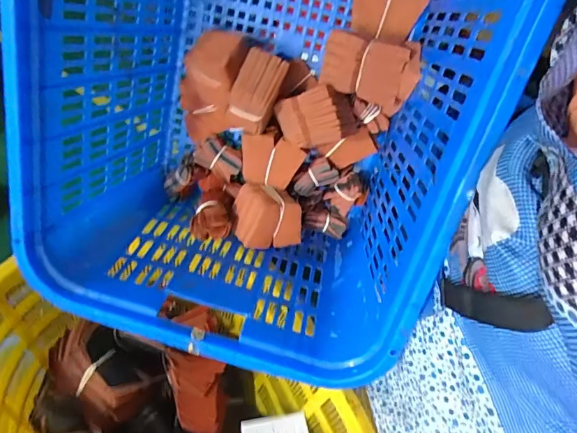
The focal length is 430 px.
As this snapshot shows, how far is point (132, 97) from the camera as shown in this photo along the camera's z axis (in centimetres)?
59.6

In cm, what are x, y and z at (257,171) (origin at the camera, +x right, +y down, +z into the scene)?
(-5.1, -7.2, 68.1)

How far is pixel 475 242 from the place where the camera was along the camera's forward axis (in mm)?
354

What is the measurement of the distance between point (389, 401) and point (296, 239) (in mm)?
270

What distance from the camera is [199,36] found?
64.6 cm

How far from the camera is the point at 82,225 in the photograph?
0.556 m

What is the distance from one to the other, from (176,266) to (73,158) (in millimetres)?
193

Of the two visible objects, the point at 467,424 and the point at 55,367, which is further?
the point at 55,367

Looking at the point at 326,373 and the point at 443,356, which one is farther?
the point at 326,373

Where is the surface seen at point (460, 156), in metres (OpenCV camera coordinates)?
(0.157, -0.055, 0.401)

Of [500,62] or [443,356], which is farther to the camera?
[443,356]

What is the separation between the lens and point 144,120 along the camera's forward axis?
2.131 ft

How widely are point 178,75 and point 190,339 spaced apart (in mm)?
414

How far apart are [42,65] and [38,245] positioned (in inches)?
7.98

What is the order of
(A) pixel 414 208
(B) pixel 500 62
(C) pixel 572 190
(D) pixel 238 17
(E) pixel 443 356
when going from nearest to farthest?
(C) pixel 572 190, (B) pixel 500 62, (E) pixel 443 356, (A) pixel 414 208, (D) pixel 238 17

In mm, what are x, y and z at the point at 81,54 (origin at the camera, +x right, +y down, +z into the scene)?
(-230, -180, 465)

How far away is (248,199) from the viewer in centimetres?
65.5

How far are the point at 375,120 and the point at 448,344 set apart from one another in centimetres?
35.3

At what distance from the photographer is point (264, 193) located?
0.653m

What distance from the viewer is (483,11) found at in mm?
417

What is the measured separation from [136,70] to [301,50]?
0.251 m

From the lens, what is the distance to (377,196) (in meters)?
0.642

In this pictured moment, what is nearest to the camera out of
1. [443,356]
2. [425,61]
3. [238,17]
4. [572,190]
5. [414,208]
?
[572,190]
